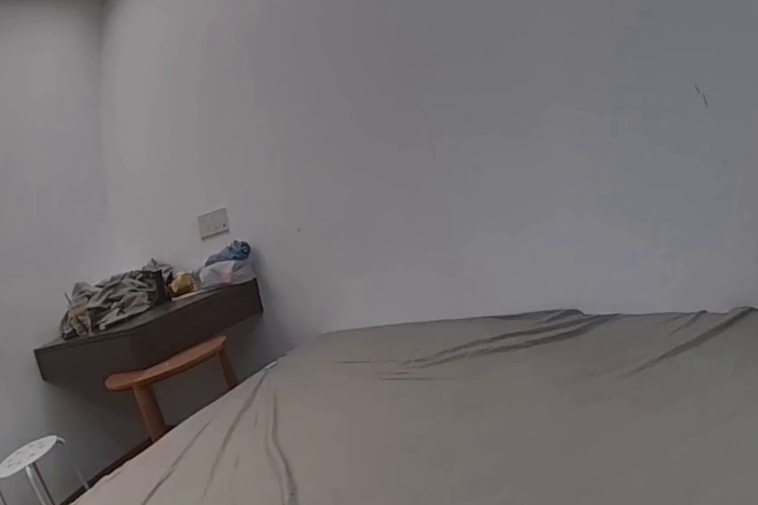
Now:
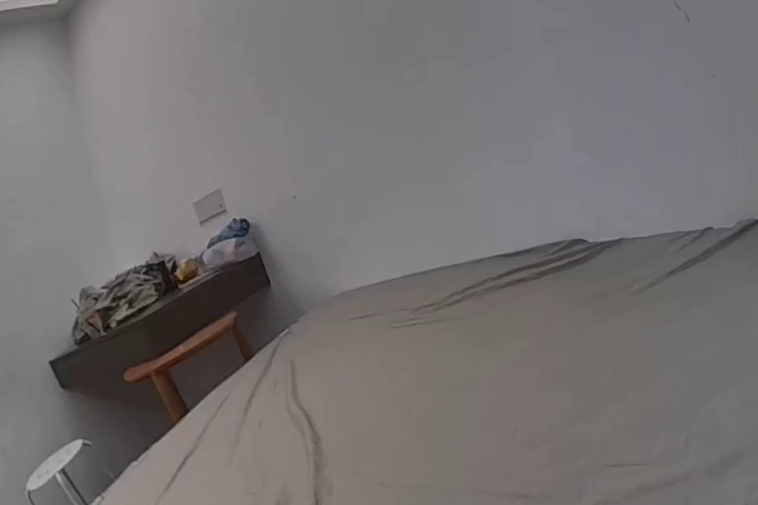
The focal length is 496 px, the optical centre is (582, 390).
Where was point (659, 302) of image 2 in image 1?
[649, 388]
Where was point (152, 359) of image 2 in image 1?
[136, 371]
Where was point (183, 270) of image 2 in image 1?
[178, 283]
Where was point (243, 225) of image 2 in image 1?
[243, 249]
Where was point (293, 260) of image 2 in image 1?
[288, 291]
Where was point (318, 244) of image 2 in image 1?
[315, 280]
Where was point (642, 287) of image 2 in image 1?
[633, 369]
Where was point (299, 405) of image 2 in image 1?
[278, 449]
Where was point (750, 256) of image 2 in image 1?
[742, 346]
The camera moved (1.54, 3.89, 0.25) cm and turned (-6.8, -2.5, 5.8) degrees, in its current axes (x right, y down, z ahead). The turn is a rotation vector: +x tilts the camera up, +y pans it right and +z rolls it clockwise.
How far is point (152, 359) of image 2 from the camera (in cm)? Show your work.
Same point in image 1: (136, 371)
Lens distortion: too large to triangulate
Estimated depth ≈ 115.4 cm
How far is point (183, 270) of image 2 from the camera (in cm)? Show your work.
Same point in image 1: (178, 283)
Lens distortion: too large to triangulate
Estimated depth ≈ 155.0 cm
